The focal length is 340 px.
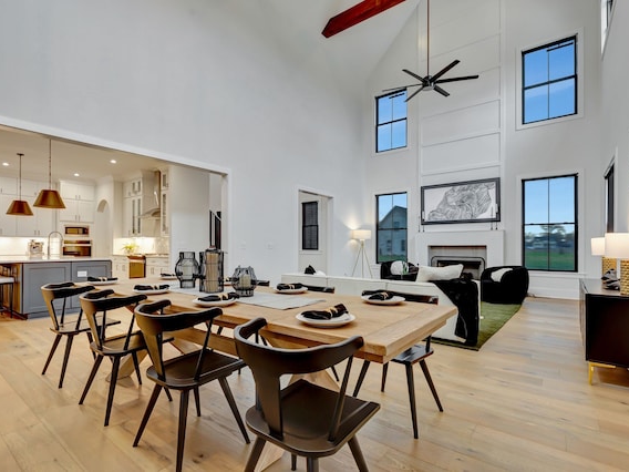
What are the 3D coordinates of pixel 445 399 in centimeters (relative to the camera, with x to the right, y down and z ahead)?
(90, 112, 236)

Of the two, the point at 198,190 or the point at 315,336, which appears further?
the point at 198,190

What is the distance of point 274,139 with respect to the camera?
6151mm

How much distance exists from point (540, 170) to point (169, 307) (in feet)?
24.3

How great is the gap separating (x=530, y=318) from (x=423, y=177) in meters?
4.12

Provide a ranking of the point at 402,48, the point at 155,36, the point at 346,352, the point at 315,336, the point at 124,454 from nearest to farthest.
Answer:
the point at 346,352 → the point at 315,336 → the point at 124,454 → the point at 155,36 → the point at 402,48

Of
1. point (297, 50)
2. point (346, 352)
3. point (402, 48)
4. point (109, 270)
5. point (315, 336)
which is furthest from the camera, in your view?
point (402, 48)

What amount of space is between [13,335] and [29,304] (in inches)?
37.4

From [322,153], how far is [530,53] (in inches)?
183

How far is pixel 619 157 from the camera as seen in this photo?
4386 mm

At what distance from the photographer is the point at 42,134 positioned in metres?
3.48

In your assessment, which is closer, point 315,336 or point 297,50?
point 315,336

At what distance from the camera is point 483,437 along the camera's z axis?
1.92 m

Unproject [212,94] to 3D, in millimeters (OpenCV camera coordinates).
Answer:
(-1548, -2131, 5126)

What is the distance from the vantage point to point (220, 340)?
2.05 metres

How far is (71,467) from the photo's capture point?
1.63 metres

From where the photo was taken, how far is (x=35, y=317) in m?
4.73

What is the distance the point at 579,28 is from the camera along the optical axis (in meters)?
6.49

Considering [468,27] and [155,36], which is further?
[468,27]

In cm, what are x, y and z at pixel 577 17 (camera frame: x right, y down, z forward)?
(492, -410, 650)

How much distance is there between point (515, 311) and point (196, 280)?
16.0 feet

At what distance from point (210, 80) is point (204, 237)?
310 centimetres

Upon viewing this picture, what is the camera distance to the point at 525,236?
702cm
